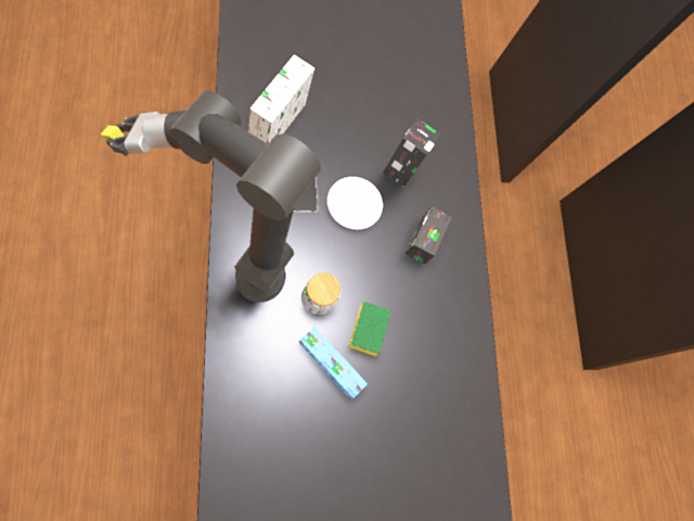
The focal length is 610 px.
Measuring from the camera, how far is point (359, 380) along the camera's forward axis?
146.6cm

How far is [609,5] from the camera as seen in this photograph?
207.1cm

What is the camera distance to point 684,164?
6.888ft

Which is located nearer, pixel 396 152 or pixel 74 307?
pixel 396 152

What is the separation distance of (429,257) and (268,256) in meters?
0.503

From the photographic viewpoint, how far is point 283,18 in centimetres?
177.2

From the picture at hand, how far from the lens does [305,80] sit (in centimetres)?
152.9

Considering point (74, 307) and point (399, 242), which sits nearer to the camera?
point (399, 242)

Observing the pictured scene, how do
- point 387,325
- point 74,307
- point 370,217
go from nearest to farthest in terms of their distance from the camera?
point 387,325
point 370,217
point 74,307

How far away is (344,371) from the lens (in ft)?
4.805

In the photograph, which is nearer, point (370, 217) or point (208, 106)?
point (208, 106)

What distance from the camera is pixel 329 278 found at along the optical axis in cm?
146.4

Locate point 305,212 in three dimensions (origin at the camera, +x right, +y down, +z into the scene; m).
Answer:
(-0.109, -0.127, 1.598)

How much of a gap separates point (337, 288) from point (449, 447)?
1.575 ft

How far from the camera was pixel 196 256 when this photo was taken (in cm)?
245.7

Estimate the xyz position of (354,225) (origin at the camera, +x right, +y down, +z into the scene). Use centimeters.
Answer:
(1.9, -9.3, 160.8)

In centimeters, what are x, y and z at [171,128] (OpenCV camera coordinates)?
(-32.6, -24.5, 113.4)

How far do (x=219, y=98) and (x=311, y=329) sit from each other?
1.958 ft

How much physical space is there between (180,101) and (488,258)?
1.517m

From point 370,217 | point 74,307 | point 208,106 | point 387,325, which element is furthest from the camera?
point 74,307

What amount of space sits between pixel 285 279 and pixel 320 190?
278 millimetres

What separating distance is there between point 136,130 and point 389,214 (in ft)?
2.321

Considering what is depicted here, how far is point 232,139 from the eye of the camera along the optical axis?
104.0 cm
